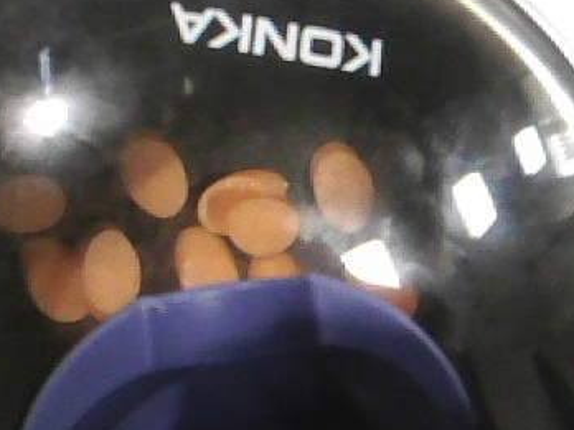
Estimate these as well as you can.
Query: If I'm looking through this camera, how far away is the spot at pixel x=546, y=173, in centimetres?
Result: 18cm
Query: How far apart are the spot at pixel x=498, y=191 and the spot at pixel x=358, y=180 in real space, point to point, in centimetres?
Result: 4cm
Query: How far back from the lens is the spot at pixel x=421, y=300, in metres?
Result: 0.22m
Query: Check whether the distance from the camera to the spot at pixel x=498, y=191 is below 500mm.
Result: Yep
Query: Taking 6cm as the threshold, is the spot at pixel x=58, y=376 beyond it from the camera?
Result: Yep
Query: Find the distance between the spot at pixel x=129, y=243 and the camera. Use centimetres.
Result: 22cm
